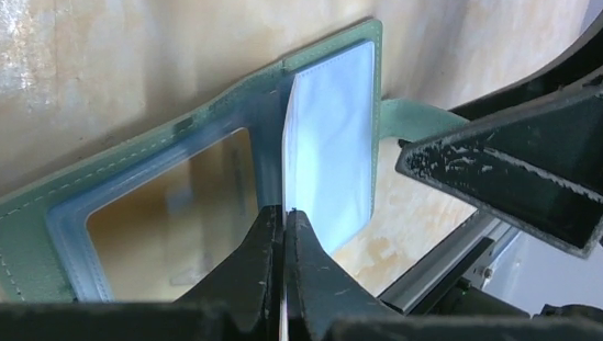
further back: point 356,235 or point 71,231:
point 356,235
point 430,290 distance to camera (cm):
39
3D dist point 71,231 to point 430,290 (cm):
33
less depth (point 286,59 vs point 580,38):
point 286,59
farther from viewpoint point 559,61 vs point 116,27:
point 559,61
